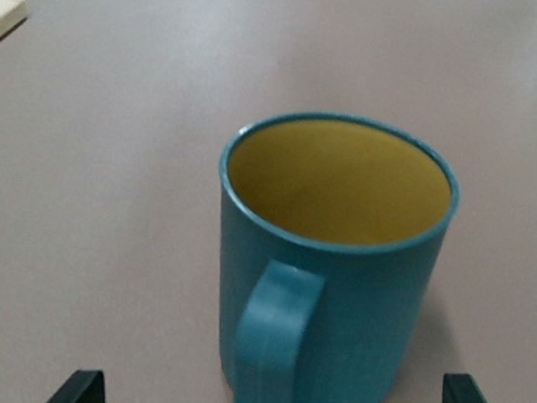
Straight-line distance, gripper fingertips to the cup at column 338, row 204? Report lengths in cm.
9.5
